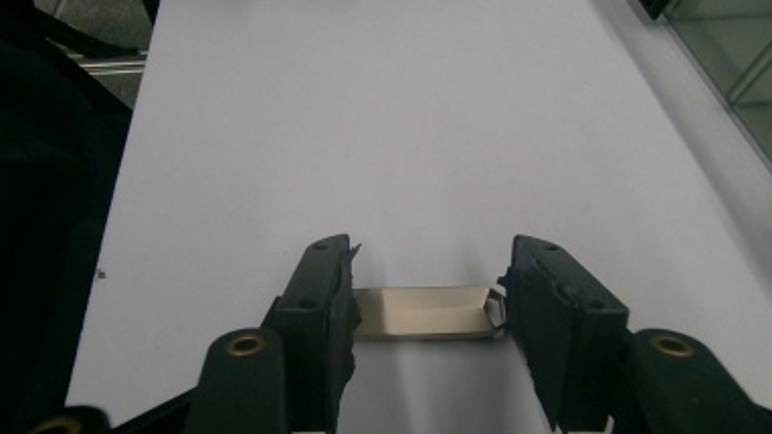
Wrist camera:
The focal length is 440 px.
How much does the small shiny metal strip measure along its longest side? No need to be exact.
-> 3 cm.
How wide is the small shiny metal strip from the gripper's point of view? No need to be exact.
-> 1 cm.
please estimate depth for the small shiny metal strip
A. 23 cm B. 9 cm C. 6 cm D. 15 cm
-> B
